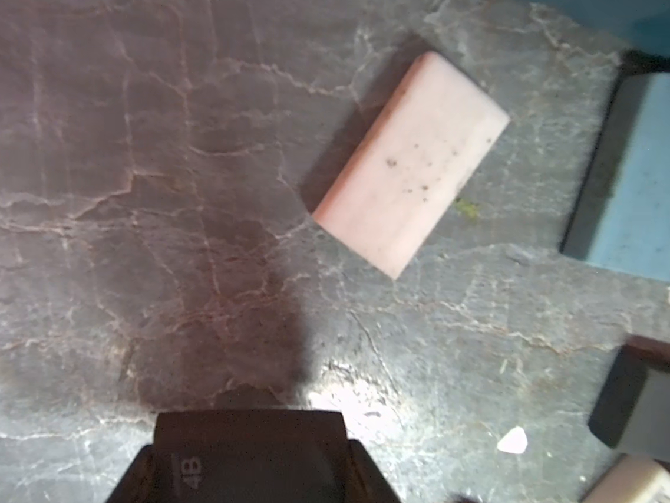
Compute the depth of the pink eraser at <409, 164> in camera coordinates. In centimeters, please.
Roughly 9.7 cm.
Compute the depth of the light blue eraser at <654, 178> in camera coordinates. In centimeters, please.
Roughly 11.4 cm.
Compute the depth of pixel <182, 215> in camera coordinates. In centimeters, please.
Roughly 9.6 cm.
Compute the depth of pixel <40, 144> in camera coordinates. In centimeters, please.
Roughly 8.3 cm.
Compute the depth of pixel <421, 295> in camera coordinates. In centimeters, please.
Roughly 11.8 cm.
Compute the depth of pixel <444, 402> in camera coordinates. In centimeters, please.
Roughly 12.7 cm.
